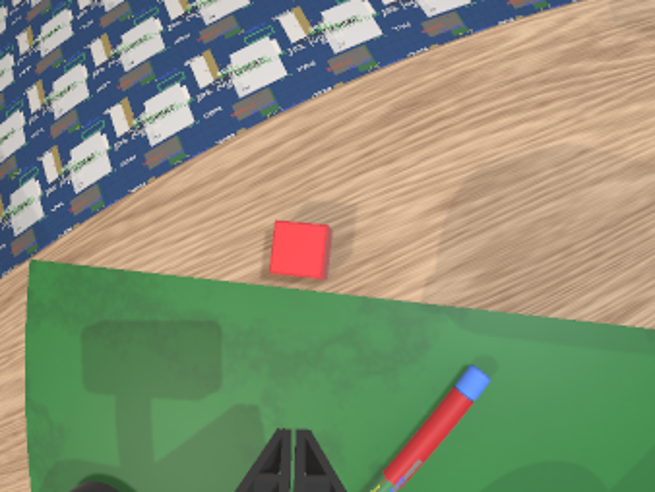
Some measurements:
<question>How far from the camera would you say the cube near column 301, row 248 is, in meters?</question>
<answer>around 0.20 m</answer>
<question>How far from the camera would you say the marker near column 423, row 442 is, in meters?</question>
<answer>around 0.20 m</answer>
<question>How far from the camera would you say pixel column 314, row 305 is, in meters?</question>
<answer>around 0.22 m</answer>
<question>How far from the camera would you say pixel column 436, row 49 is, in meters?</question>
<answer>around 0.22 m</answer>
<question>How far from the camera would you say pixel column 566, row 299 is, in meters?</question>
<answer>around 0.21 m</answer>
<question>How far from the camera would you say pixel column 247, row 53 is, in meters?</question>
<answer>around 0.91 m</answer>
